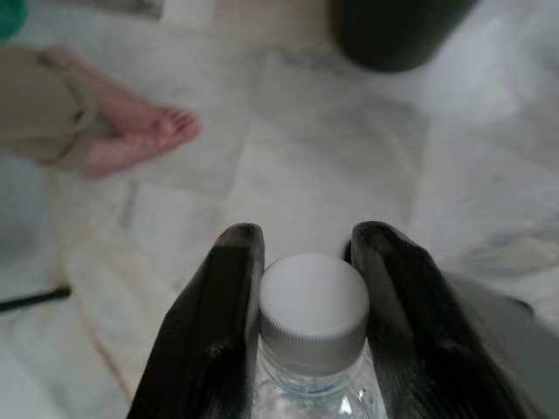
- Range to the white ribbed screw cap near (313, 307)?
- 7.9cm
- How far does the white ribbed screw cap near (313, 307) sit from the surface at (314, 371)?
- 1.4cm
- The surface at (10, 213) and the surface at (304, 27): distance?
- 77.1cm
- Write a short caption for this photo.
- Gripper holding a white-capped clear bottle
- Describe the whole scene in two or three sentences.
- Two dark gripper fingers hold a clear bottle by its white ribbed cap, seen from above. Below is a pale, marble-like tiled floor, blurred in the background. A person's bare feet and khaki trouser legs are at the upper left, and a dark, round container stands at the top.
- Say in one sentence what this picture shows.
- A gripper with two dark fingers grasps a clear bottle with a white cap above a pale tiled floor, with someone's bare feet nearby.
